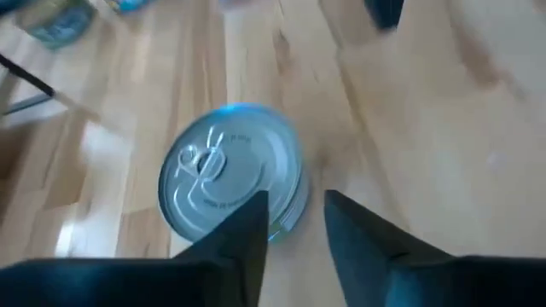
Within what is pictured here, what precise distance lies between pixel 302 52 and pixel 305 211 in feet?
0.426

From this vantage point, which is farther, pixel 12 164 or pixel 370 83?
pixel 12 164

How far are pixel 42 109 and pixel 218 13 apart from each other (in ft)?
0.713

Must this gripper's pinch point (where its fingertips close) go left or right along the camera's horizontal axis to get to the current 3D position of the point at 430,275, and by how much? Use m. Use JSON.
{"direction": "right", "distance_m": 0.016}

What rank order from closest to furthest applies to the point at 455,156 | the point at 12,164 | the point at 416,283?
the point at 416,283, the point at 455,156, the point at 12,164

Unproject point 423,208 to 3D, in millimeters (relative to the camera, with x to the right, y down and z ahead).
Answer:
(79, 28, 146)

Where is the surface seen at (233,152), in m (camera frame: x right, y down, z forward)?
(-0.023, -0.002, 0.156)

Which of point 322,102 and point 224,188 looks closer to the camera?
point 224,188

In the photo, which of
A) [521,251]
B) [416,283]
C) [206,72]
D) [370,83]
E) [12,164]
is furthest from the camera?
[12,164]

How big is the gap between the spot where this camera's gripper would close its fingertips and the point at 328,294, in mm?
63

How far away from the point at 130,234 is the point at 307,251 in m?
0.125

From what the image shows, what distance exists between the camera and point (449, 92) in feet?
0.558

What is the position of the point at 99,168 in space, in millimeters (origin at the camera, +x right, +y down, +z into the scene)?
(-147, 10, 230)

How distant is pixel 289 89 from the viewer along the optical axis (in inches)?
8.20

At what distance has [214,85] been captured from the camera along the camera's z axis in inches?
9.20

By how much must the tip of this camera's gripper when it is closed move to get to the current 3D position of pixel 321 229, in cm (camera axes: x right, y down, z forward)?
(1.6, 2.3, 4.7)

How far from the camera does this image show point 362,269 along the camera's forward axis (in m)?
0.073

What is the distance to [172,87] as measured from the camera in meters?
0.249

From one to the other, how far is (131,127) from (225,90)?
0.296 feet

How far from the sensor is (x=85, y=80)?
29.7 cm

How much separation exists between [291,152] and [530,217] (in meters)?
0.118

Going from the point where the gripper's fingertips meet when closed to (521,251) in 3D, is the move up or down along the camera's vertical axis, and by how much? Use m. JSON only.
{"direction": "down", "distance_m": 0.025}

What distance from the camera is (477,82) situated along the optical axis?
0.551 feet

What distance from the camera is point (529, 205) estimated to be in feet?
0.435

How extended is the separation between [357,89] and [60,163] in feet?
0.858

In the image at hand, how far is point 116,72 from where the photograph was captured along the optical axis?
28.7 centimetres

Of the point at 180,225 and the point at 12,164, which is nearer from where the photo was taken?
the point at 180,225
